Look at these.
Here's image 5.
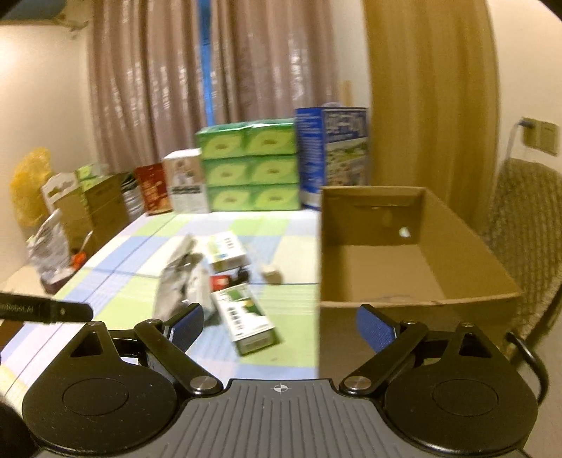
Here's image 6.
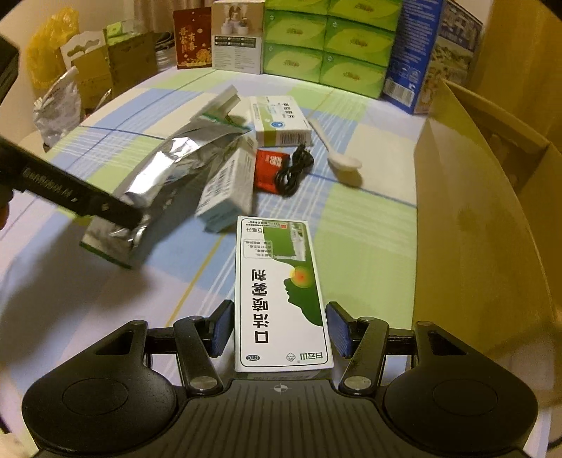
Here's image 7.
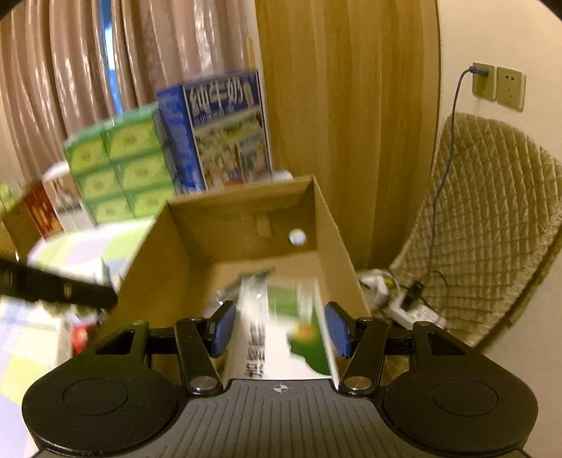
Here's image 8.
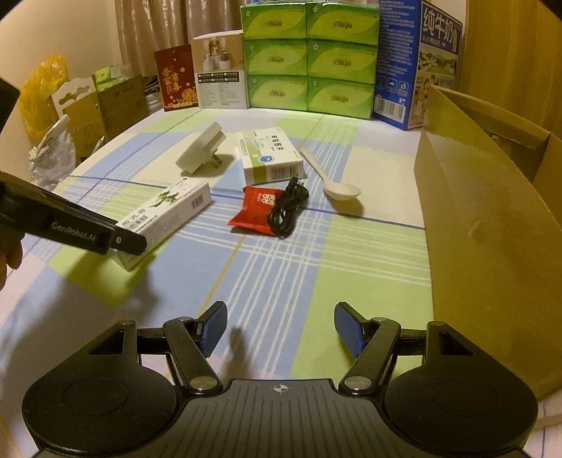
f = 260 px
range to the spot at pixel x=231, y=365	158 mm
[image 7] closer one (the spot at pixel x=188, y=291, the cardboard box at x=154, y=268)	The cardboard box at x=154, y=268
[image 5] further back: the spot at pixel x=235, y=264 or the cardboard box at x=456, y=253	The spot at pixel x=235, y=264
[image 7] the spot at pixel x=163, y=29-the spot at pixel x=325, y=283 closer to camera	The spot at pixel x=325, y=283
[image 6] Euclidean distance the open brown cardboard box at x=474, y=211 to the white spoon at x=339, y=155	196 mm
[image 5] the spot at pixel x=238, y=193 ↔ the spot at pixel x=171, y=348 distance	681 mm
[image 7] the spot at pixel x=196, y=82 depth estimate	414 mm
